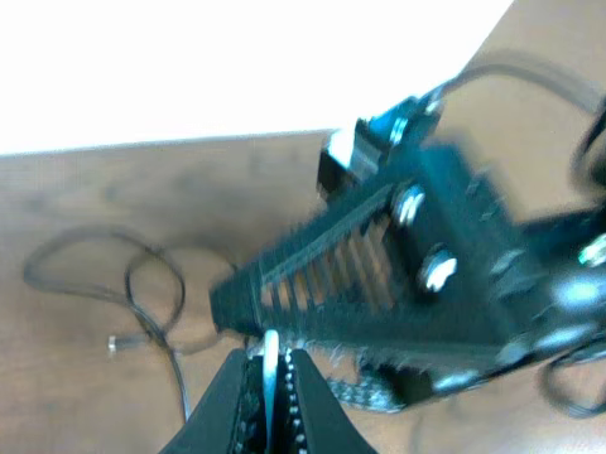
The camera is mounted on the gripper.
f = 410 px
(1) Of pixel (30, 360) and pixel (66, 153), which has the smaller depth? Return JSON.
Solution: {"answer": "pixel (30, 360)"}
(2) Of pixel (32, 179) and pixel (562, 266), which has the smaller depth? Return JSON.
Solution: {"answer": "pixel (562, 266)"}
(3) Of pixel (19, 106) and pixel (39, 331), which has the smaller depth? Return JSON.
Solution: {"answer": "pixel (39, 331)"}
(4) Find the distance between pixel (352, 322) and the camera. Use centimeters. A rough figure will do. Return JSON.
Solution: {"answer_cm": 12}
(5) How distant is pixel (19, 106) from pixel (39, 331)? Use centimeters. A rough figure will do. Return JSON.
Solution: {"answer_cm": 28}
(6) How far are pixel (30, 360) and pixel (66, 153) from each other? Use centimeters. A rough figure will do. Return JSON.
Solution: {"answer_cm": 30}
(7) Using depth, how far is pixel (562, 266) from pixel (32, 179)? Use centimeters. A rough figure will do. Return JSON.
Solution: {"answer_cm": 57}
